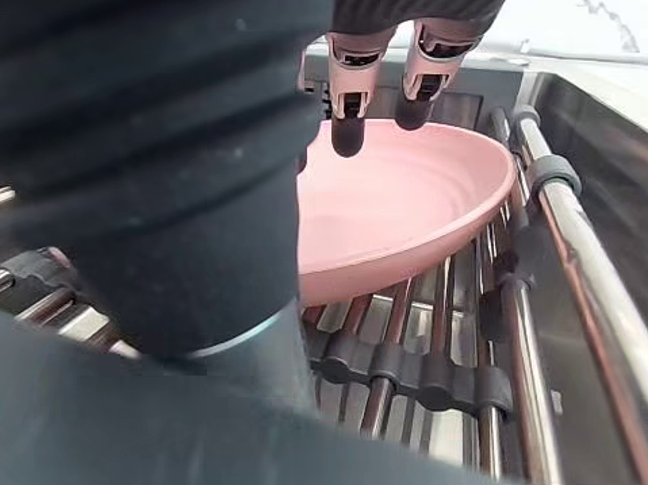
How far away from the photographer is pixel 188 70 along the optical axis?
45mm

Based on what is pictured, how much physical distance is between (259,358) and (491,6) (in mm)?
88

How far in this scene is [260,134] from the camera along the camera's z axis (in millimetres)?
52

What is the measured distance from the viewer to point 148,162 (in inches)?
1.78

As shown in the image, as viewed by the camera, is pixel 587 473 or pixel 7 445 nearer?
pixel 7 445

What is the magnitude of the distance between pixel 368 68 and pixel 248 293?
0.349ft

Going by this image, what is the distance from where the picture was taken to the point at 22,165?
4.3cm

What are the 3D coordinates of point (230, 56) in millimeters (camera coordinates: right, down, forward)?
(-11, -22, 47)

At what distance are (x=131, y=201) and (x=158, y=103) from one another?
0.011m

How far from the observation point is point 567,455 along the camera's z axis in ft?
0.267

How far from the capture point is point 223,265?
4.6 centimetres

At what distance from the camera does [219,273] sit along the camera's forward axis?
0.046 metres

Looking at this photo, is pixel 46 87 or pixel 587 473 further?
pixel 587 473

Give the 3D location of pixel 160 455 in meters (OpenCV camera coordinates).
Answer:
(-0.015, 0.020, 0.036)

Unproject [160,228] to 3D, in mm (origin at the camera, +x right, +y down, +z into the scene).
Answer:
(-17, -1, 42)

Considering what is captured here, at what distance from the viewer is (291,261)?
0.057 meters

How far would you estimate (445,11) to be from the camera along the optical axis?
89mm

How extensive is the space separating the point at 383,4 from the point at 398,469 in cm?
8.3
